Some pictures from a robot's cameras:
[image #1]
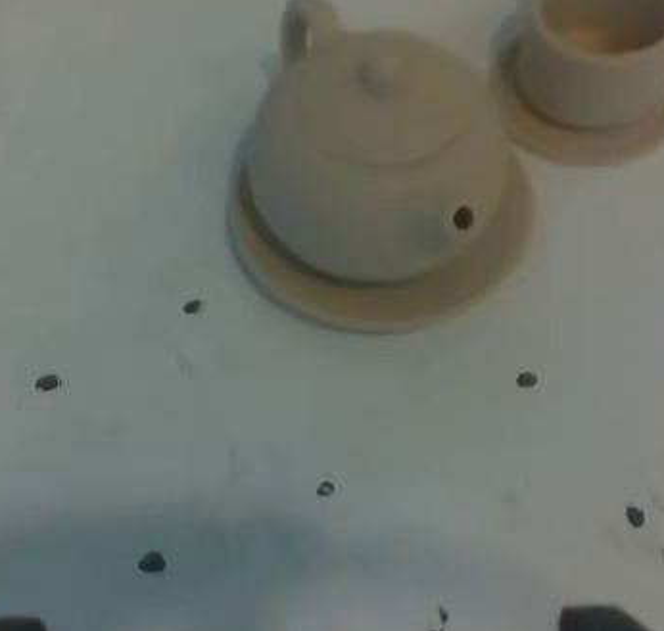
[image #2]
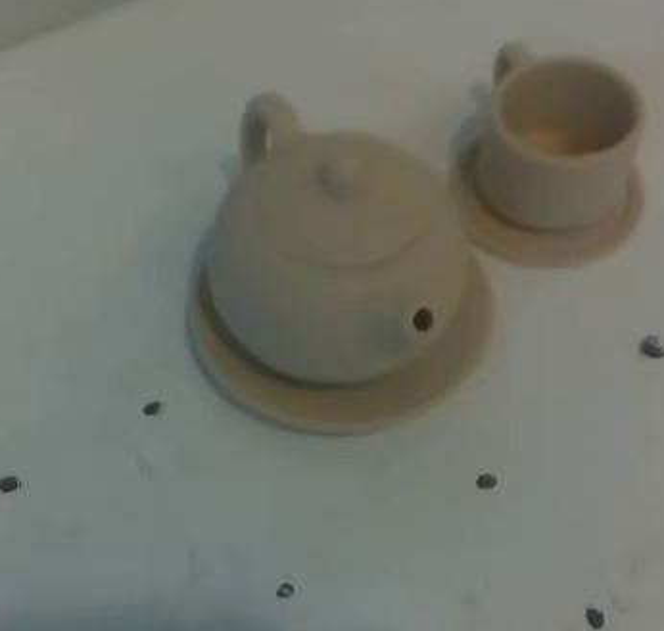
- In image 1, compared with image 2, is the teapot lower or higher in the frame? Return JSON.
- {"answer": "higher"}
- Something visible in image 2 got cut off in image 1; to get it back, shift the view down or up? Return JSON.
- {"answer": "up"}
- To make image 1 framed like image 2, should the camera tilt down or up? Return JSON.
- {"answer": "up"}
